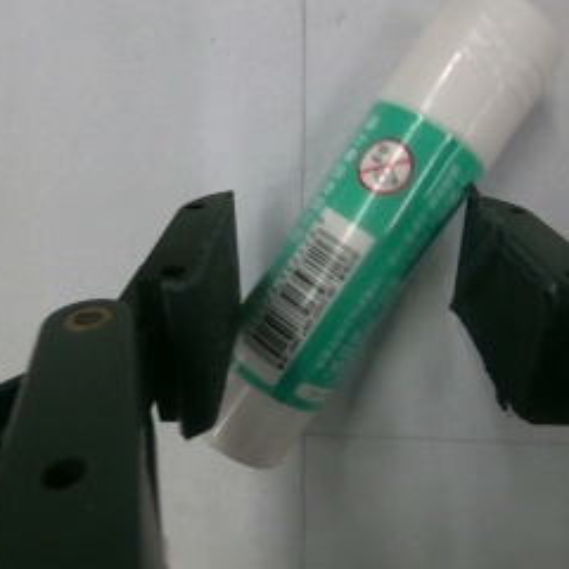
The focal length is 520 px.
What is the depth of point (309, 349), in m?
0.09
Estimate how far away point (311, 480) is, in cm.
11.8
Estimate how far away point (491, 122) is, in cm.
8.9
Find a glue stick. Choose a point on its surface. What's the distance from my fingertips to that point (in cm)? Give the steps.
Where the fingertips would meet: at (338, 262), depth ≈ 10.8 cm
Glue stick: at (371, 238), depth ≈ 9.0 cm
Ahead = object depth - fingertip depth = 9.0 - 10.8 = -1.8 cm
Right of the fingertips ≈ 0.5 cm
Down from the fingertips ≈ -0.3 cm
Straight-line distance = sqrt(ahead^2 + right^2 + down^2) = sqrt((-1.8)^2 + 0.5^2 + (-0.3)^2) = 1.9 cm
